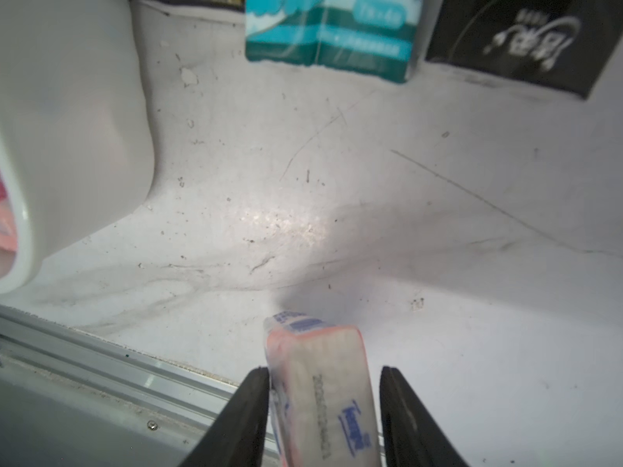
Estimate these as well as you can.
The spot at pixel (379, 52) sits 74 mm from the camera.
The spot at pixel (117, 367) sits 233 mm from the camera.
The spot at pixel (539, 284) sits 108 mm from the camera.
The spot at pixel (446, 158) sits 102 mm from the camera.
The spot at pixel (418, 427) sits 67 mm from the camera.
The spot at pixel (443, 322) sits 128 mm from the camera.
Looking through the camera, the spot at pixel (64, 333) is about 237 mm away.
